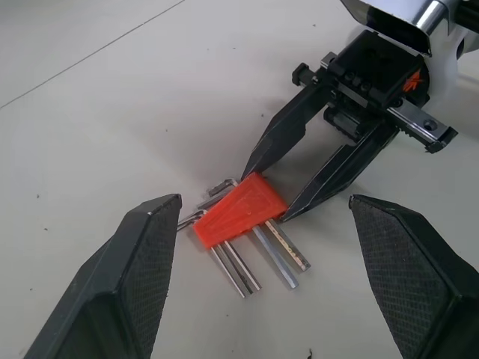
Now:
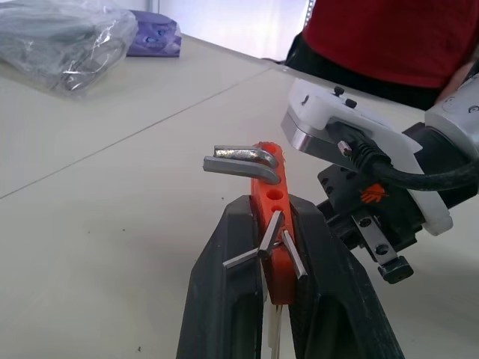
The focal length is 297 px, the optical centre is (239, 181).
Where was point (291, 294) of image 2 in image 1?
on the gripper
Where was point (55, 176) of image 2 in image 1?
[171, 12]
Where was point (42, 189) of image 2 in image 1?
[164, 22]
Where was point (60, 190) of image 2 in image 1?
[178, 22]
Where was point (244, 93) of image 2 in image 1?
out of view
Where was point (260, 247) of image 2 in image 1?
on the gripper
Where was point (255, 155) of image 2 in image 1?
moved
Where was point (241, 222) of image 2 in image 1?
on the gripper
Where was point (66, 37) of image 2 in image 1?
out of view
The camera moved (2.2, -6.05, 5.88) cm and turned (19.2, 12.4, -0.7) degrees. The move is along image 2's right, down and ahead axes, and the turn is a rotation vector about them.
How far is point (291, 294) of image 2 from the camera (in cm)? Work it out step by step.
Match in image 1: it moves with the camera, so can't triangulate
Estimated depth ≈ 6.9 cm
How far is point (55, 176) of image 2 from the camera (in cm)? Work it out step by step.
Match in image 1: (171, 12)
Lens distortion: small
With the camera's turn undone = (171, 12) rotated by (-19.2, -12.4, 0.7) degrees = (113, 118)
Shift in x = 113 - 55 = 58 px
Pixels from centre = 113 - 239 = -126 px
Depth = (focal length · move right - pixels from centre · move ahead) / shift = (297 · 2.2 - (-126) · 5.88) / 58 = (653.4 - (-740.88)) / 58 = 1394.28 / 58 = 24.0 cm
